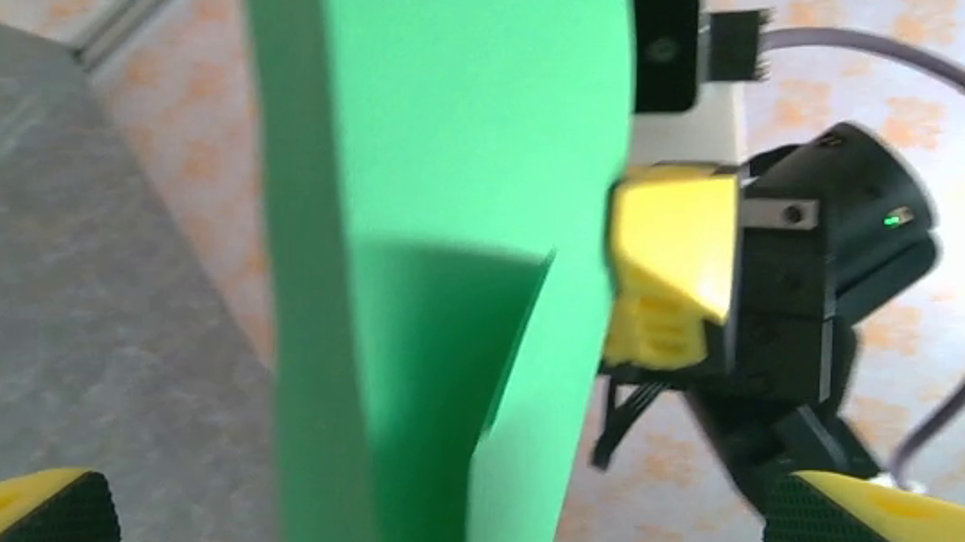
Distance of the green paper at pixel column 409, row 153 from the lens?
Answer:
approximately 107 mm
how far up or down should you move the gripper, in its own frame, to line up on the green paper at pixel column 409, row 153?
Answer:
37 mm up
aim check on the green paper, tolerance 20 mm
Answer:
nope
